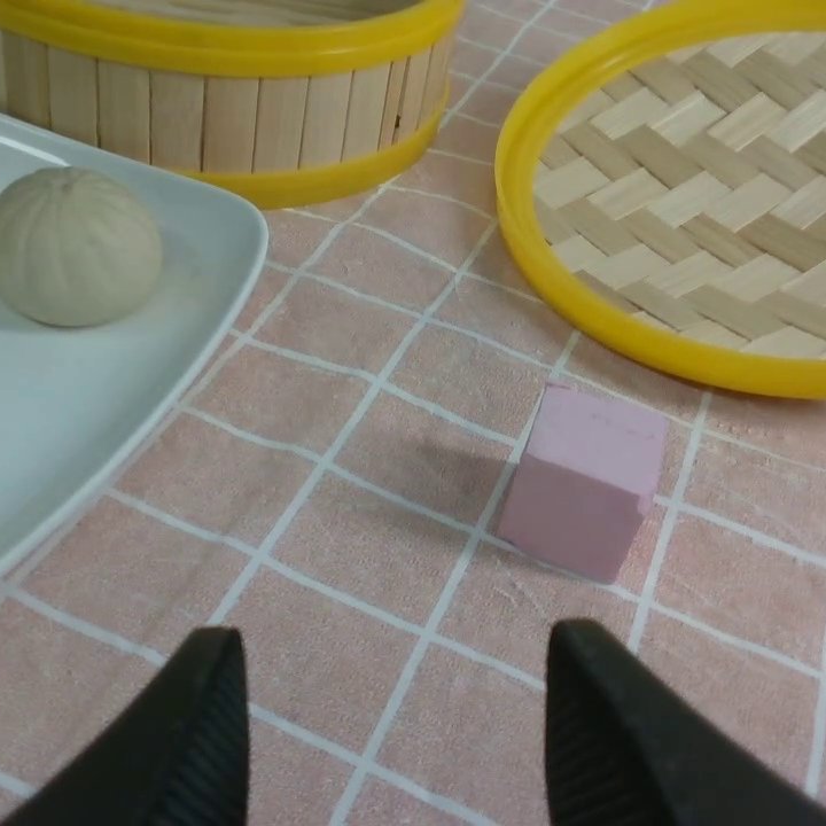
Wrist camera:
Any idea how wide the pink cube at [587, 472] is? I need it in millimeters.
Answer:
Approximately 34 millimeters.
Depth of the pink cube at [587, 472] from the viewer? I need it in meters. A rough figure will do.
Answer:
0.27 meters from the camera.
